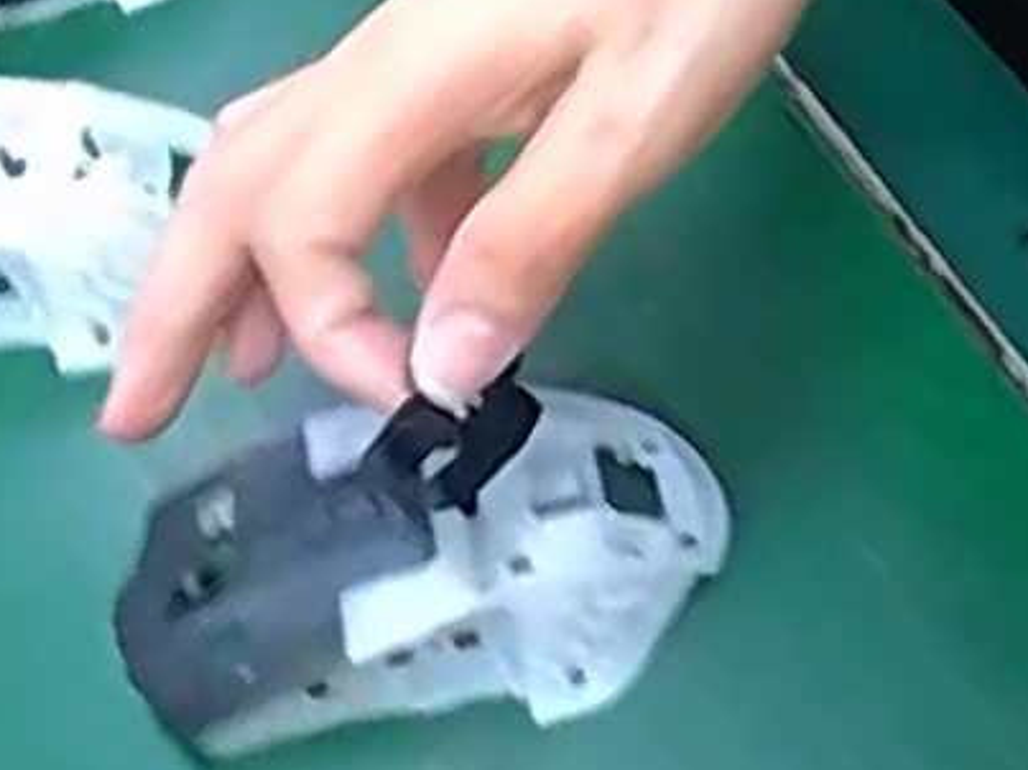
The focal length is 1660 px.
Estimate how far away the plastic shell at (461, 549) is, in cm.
32.1
